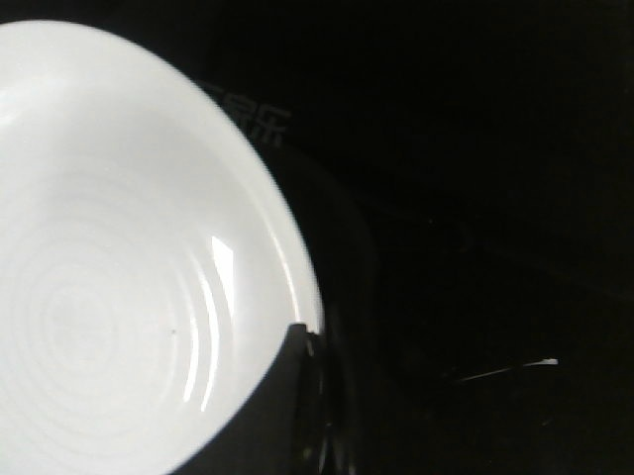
The spot at pixel 88,263 is at a depth of 16.2 cm.
The spot at pixel 48,372 is at a depth of 16.5 cm.
The spot at pixel 41,199 is at a depth of 16.5 cm.
The plate at pixel 120,277 is at a depth of 16.0 cm.
The spot at pixel 460,334 is at a depth of 17.9 cm.
The spot at pixel 235,114 is at a depth of 19.9 cm.
Along the camera's viewing axis, the spot at pixel 529,246 is 17.5 cm out.
